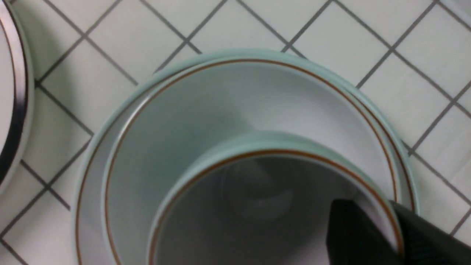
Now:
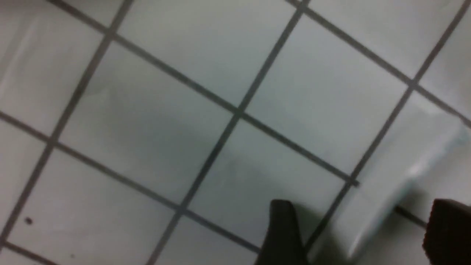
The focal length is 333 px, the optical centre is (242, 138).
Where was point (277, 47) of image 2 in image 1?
out of view
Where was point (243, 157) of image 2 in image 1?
out of view
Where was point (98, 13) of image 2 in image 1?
out of view
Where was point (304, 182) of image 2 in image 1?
out of view
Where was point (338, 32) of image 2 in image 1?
out of view
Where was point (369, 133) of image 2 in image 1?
out of view
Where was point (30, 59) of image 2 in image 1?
out of view
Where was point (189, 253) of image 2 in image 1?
out of view
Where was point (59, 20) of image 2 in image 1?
out of view
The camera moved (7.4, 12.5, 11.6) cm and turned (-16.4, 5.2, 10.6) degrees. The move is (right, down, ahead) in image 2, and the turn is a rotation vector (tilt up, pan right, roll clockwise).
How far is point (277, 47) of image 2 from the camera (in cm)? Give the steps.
Match in image 1: out of view, so can't triangulate
Depth by eye ≈ 11.5 cm
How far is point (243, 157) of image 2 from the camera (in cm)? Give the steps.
Match in image 1: out of view, so can't triangulate
Depth by eye ≈ 11.9 cm
